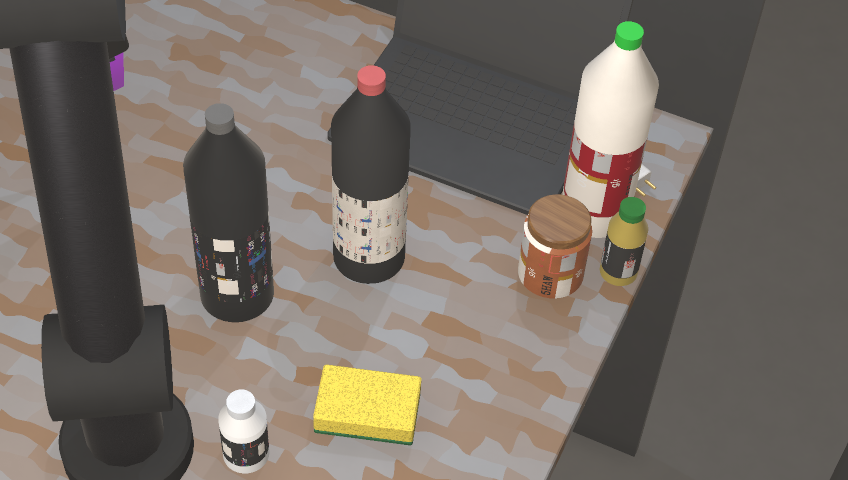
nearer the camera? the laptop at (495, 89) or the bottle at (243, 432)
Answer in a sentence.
Depth-wise, of the laptop at (495, 89) and the bottle at (243, 432), the nearer is the bottle.
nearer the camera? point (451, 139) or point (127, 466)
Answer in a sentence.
Depth-wise, of point (451, 139) and point (127, 466), the nearer is point (127, 466).
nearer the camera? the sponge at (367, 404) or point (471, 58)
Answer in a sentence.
Depth-wise, of the sponge at (367, 404) and point (471, 58), the nearer is the sponge at (367, 404).
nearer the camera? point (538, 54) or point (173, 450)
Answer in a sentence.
Depth-wise, of point (538, 54) and point (173, 450), the nearer is point (173, 450).
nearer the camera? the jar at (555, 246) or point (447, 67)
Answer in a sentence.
Depth-wise, of the jar at (555, 246) and point (447, 67), the nearer is the jar at (555, 246).
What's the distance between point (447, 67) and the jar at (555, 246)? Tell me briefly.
Straight-line distance, point (447, 67) to the jar at (555, 246): 1.3 feet.
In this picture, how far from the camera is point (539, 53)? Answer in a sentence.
From where the picture was taken, point (539, 53) is about 6.6 feet away.
